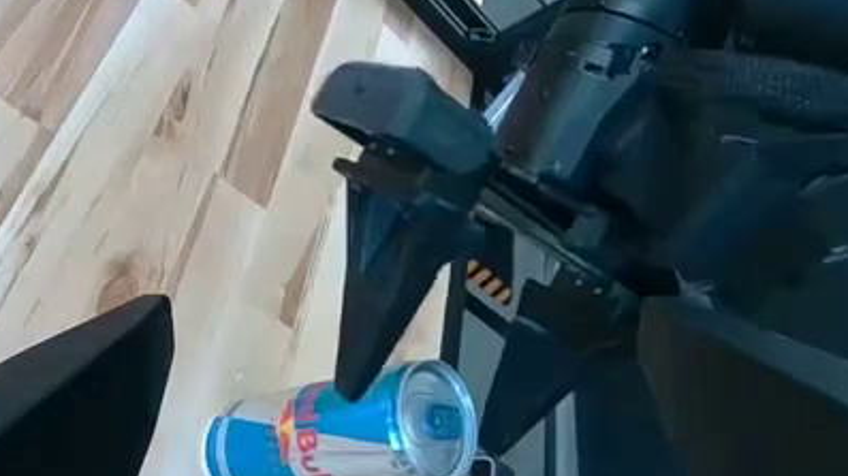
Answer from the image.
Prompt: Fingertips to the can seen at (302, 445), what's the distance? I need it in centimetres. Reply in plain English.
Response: The fingertips are 22.5 cm from the can seen at (302, 445).

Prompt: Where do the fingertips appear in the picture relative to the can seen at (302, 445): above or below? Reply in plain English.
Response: The fingertips appear above the can seen at (302, 445) in the picture.

